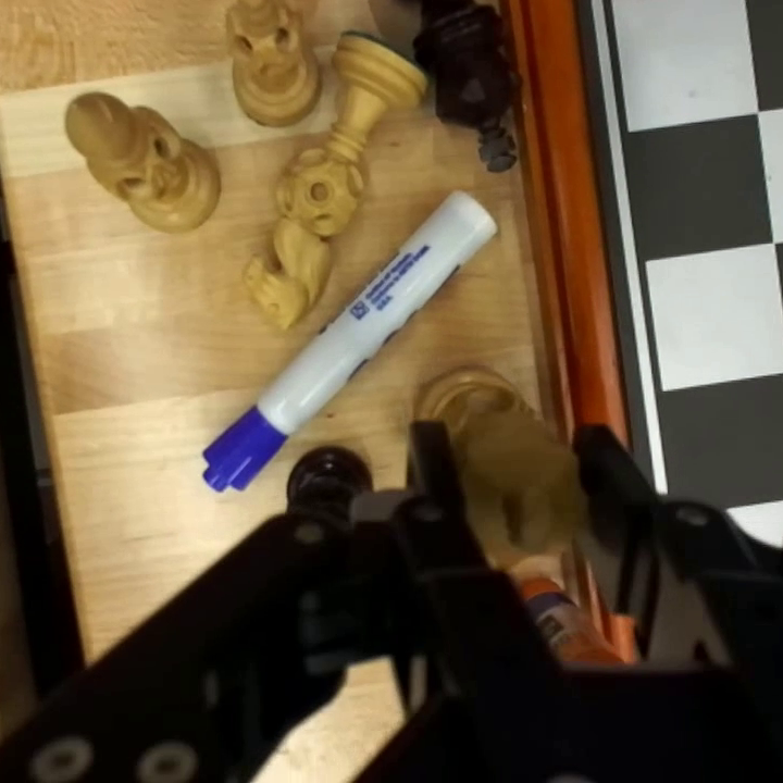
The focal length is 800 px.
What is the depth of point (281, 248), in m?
0.24
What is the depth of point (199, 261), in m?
0.26
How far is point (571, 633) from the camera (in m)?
0.23
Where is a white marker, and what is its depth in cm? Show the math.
Pixel: (373, 315)
Edge pixels: (207, 485), (481, 206)
Size in the image = √((481 − 207)² + (485 − 206)²) = 391 px
True size ≈ 12.0 cm
Depth = focal length × true size / size in the image = 800 × 12.0 / 391 = 24.6 cm
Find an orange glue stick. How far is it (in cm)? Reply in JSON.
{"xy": [568, 620], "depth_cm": 23.8}
